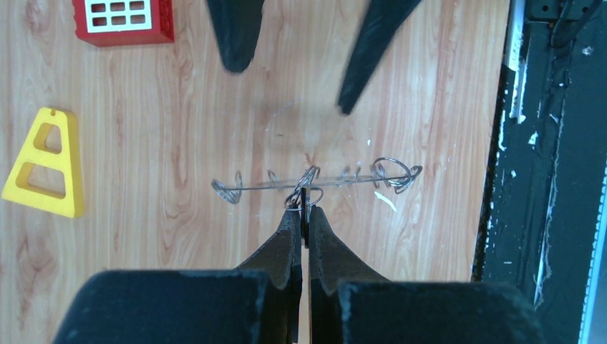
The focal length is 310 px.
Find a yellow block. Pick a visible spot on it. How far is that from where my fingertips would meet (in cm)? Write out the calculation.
Where the fingertips would meet: at (306, 211), depth ≈ 14.9 cm
Yellow block: at (23, 193), depth ≈ 37.7 cm
Ahead = object depth − fingertip depth = 37.7 − 14.9 = 22.8 cm
Right of the fingertips ≈ -35.0 cm
Down from the fingertips ≈ 0.6 cm
Distance = √(ahead² + right² + down²) = √(22.8² + (-35.0)² + 0.6²) = 41.8 cm
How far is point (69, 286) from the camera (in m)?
0.40
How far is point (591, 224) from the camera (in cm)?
34.9
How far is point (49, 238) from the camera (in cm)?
39.8
